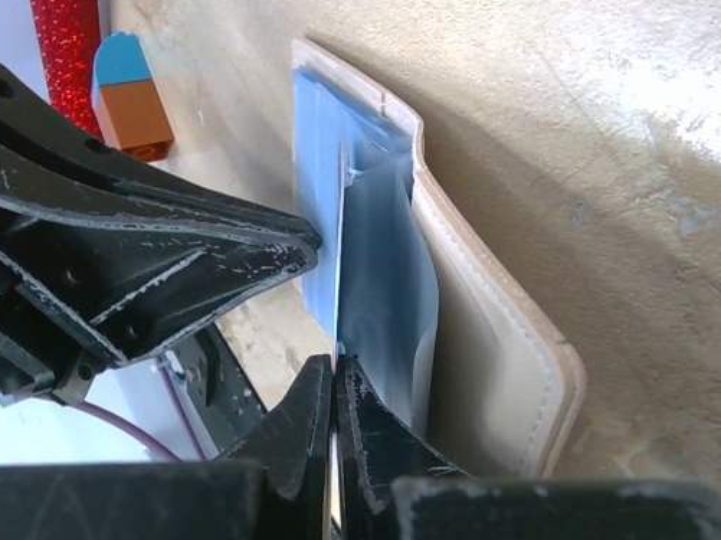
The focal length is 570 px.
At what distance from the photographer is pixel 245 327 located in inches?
12.86

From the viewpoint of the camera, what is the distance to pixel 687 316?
110 mm

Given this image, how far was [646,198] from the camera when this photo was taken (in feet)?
0.36

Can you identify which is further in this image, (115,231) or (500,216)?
(115,231)

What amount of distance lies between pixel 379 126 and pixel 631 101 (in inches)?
2.48

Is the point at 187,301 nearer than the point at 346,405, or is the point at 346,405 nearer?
the point at 346,405

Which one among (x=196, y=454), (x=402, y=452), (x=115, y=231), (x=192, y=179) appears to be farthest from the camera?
(x=196, y=454)

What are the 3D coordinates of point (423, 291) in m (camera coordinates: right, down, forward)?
(0.016, 0.006, 0.143)

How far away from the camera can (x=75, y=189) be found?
0.17m

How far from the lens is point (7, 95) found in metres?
0.18

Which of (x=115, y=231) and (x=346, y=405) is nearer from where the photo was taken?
(x=346, y=405)

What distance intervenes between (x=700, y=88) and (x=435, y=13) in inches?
2.63

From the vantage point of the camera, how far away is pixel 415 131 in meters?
0.15

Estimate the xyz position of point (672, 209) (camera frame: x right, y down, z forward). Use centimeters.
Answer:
(5.8, -1.1, 10.7)

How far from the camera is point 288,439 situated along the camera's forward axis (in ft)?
0.28

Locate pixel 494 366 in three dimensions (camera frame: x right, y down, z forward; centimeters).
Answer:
(3.1, 2.2, 13.1)

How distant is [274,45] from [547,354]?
153mm

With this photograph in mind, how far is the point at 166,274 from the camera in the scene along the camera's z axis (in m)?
0.19

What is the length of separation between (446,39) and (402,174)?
0.111ft

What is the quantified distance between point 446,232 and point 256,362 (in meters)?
0.22

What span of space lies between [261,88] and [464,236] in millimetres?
131

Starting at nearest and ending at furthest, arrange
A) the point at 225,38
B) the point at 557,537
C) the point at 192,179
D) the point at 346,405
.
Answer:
the point at 557,537 < the point at 346,405 < the point at 225,38 < the point at 192,179

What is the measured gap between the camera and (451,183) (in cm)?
15.4
